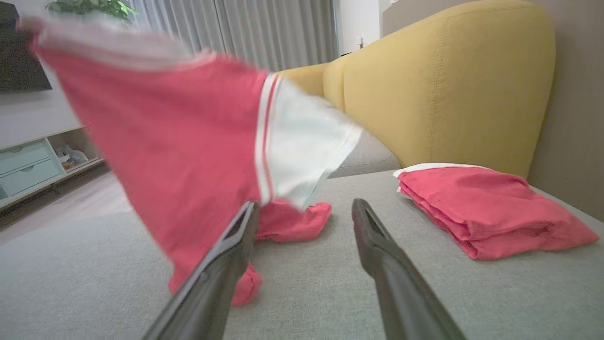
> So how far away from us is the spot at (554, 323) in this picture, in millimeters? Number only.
168
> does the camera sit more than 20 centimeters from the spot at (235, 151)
Yes.
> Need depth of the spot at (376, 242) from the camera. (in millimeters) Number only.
81
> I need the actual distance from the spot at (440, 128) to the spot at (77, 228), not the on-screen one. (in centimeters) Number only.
79.4
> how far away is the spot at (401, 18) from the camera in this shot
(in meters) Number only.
1.235
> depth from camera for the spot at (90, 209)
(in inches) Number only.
59.5
